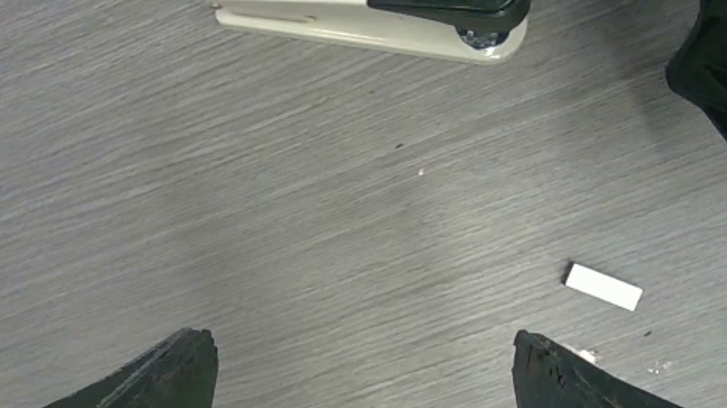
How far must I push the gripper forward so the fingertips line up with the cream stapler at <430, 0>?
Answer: 15.9cm.
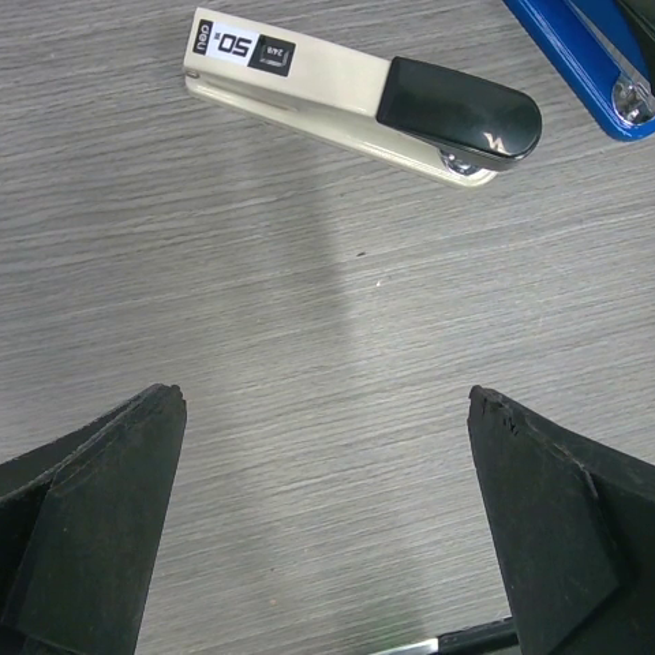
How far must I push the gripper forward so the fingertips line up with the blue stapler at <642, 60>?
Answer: 14.1cm.
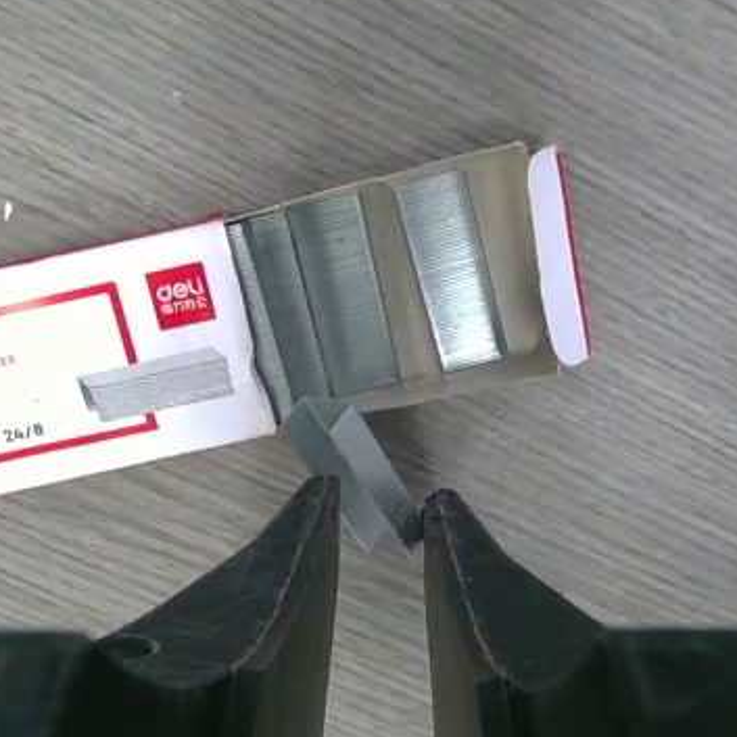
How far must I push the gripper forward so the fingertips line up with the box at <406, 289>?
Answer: 3.0cm.
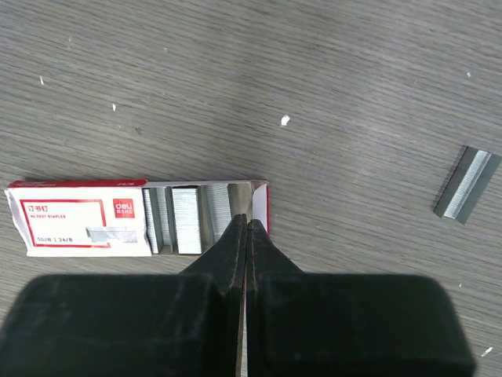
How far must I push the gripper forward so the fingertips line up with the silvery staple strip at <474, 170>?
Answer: 1.9cm.
